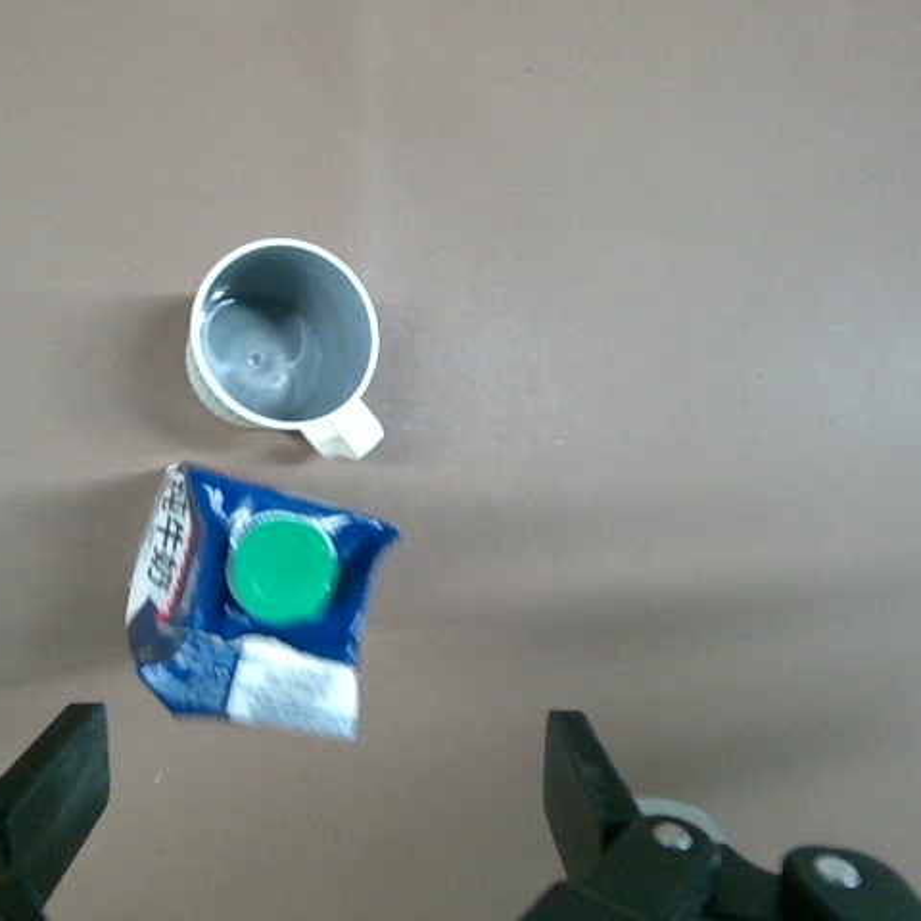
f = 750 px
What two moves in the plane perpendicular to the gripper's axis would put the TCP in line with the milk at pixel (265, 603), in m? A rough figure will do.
left: 0.02, up: 0.02
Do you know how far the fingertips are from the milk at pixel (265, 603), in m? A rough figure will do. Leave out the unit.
0.05
